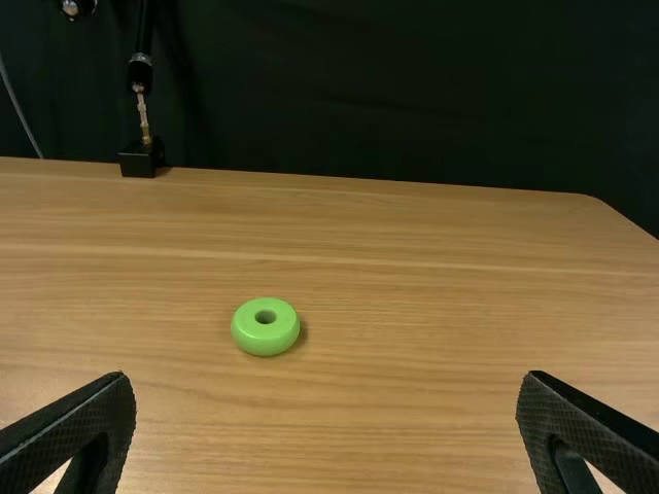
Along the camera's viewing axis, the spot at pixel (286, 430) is 25.3 cm out.
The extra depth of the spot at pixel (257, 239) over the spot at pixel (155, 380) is 17.0 cm.
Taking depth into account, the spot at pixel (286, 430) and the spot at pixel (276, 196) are 34.8 cm apart.
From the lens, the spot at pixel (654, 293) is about 41.3 cm away.
